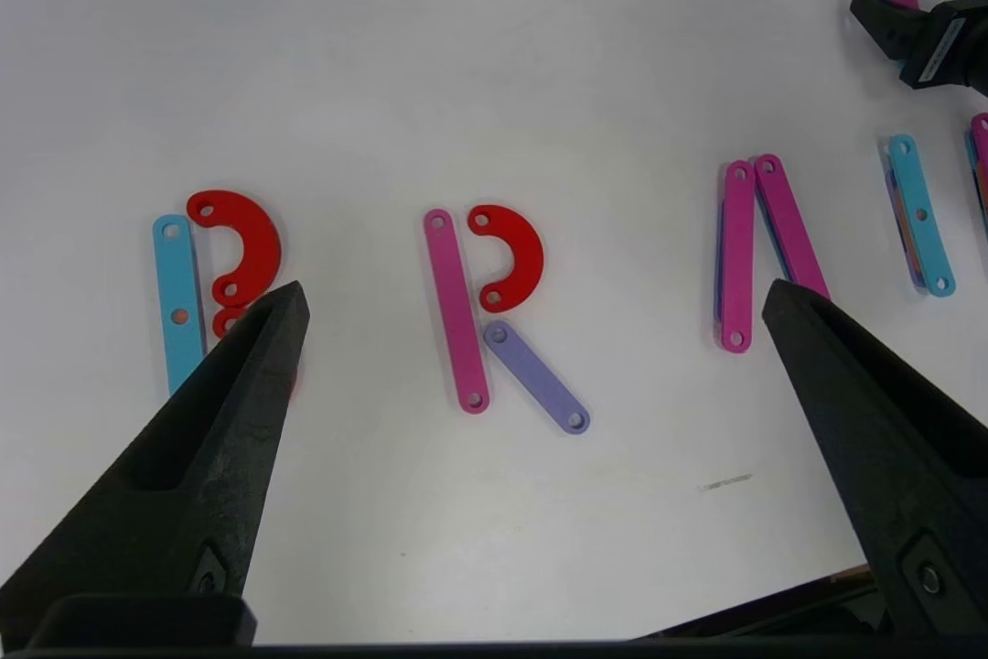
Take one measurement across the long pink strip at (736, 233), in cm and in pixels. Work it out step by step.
Actual size ≈ 13.1 cm
Opposite edges: (735, 352), (738, 161)
Size in the image = √((738 - 735)² + (352 - 161)²) = 191 px
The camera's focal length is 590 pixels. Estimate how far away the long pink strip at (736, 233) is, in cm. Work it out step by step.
Depth = focal length · actual size / size in the image = 590 · 13.1 / 191 = 40.5 cm
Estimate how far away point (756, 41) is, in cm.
42.8
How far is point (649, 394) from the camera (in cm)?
37.8
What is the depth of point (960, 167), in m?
0.436
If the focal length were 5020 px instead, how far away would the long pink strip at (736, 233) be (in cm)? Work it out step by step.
Depth = focal length · actual size / size in the image = 5020 · 13.1 / 191 = 344.3 cm
